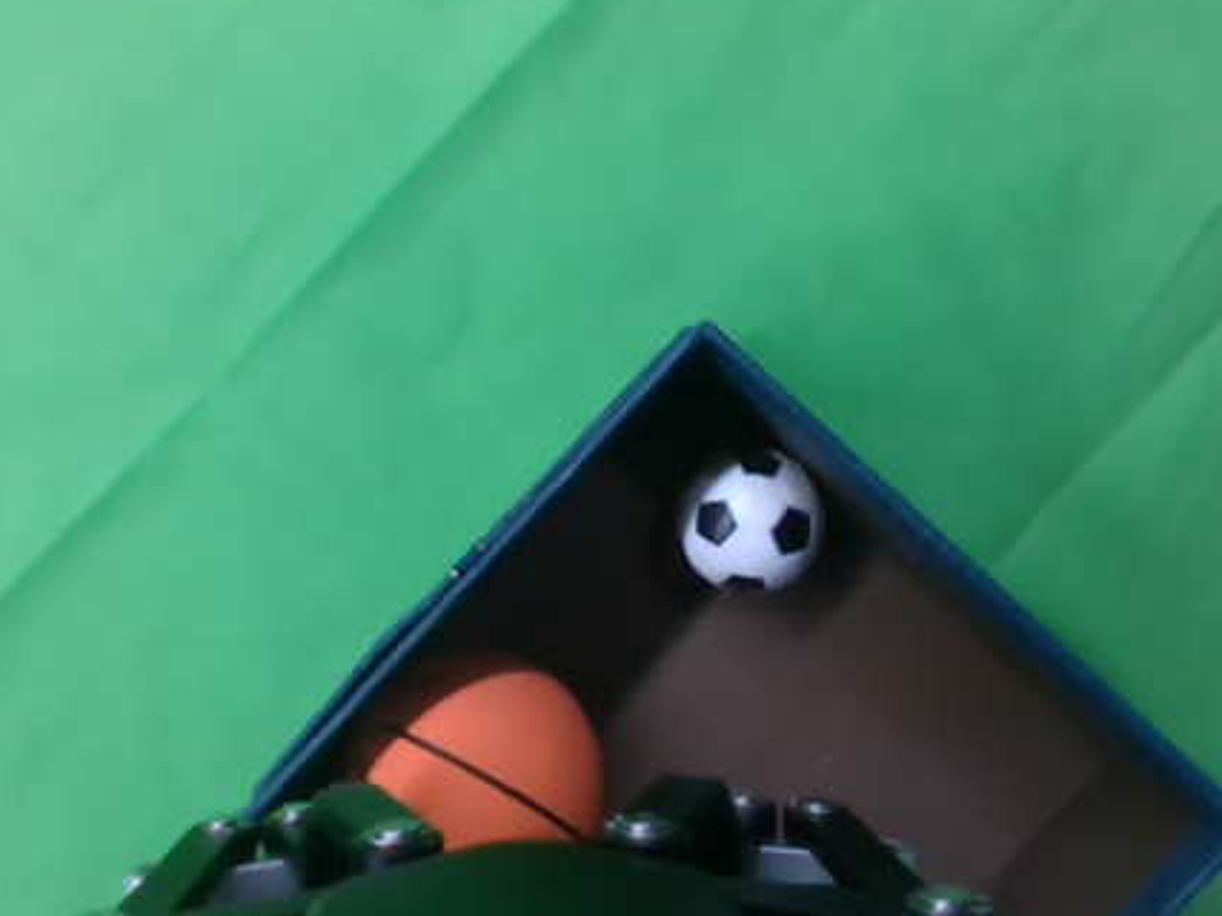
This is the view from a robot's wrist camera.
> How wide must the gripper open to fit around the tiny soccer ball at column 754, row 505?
3.2 cm
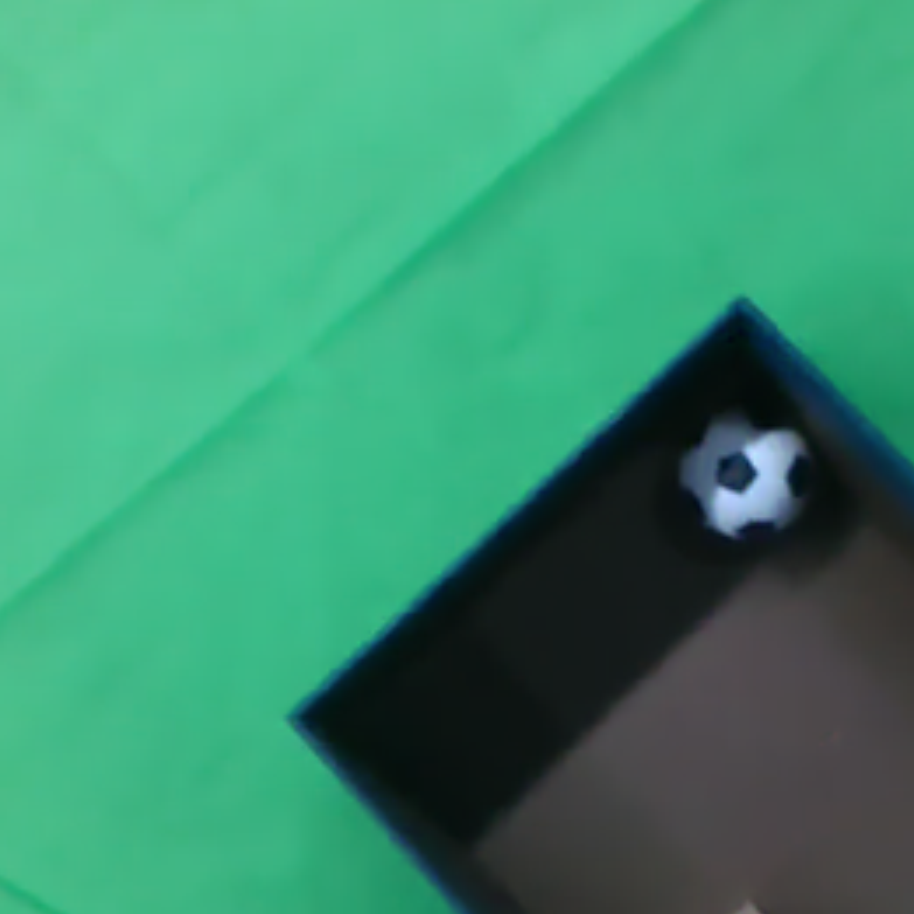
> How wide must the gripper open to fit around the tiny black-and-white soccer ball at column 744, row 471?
3.2 cm
